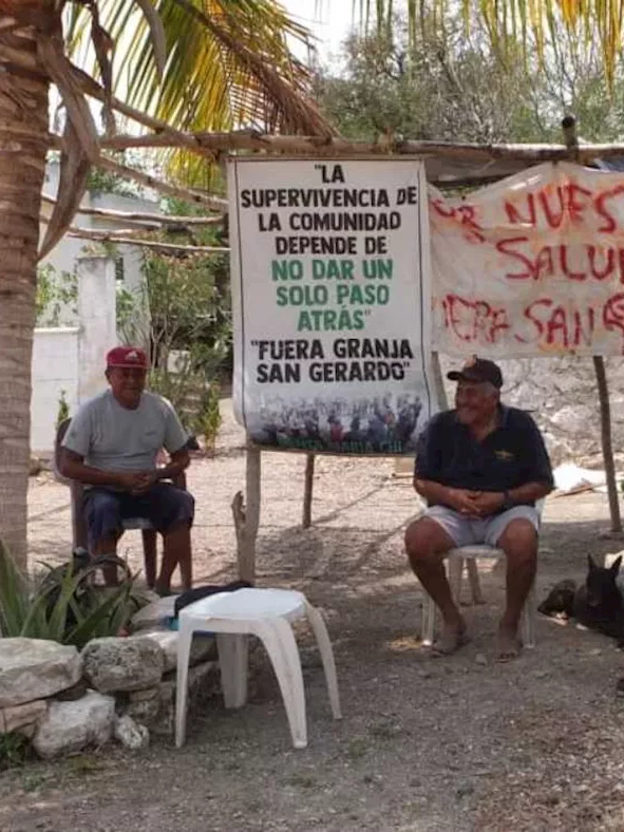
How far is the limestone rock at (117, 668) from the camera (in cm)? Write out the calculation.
Endpoints: (82, 664), (164, 664)
Actual size ≈ 29.8 cm
Apparent size = 164 - 82 = 82 px
Focal length ≈ 1370 px
Depth = focal length × actual size / apparent size = 1370 × 29.8 / 82 = 497.9 cm
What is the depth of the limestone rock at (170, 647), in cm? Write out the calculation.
Endpoints: (133, 636), (212, 636)
Actual size ≈ 30.8 cm
Apparent size = 212 - 133 = 79 px
Depth = focal length × actual size / apparent size = 1370 × 30.8 / 79 = 534.1 cm
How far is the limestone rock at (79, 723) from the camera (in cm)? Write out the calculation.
Endpoints: (32, 737), (116, 715)
Actual size ≈ 30.8 cm
Apparent size = √((116 - 32)² + (737 - 715)²) = 87 px
Depth = focal length × actual size / apparent size = 1370 × 30.8 / 87 = 485.0 cm
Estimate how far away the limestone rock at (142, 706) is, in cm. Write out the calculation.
Endpoints: (125, 705), (166, 705)
Actual size ≈ 15.4 cm
Apparent size = 166 - 125 = 41 px
Depth = focal length × actual size / apparent size = 1370 × 15.4 / 41 = 514.6 cm
